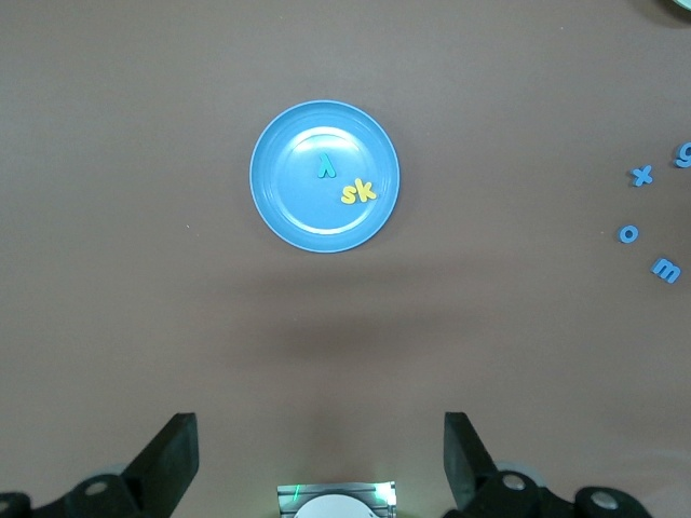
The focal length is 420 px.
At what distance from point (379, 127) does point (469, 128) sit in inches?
4.87

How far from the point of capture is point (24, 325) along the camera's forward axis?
617 mm

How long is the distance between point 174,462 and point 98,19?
60.6 centimetres

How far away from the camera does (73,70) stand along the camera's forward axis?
541mm

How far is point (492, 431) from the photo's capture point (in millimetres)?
650

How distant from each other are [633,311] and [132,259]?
73.2cm

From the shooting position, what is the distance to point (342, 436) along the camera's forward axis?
653 millimetres

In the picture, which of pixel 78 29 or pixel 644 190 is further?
pixel 644 190

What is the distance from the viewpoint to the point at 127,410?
2.119 ft

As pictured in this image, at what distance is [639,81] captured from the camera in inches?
21.34

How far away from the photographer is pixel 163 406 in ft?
2.112

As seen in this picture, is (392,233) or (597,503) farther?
(392,233)

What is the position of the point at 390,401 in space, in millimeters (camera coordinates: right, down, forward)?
(63, 212, 640)

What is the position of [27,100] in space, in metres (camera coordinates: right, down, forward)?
(-0.425, -0.216, 0.549)

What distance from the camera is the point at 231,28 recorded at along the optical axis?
0.530 meters

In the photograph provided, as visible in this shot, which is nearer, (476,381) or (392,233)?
(392,233)

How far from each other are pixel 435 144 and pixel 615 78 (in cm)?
24.7
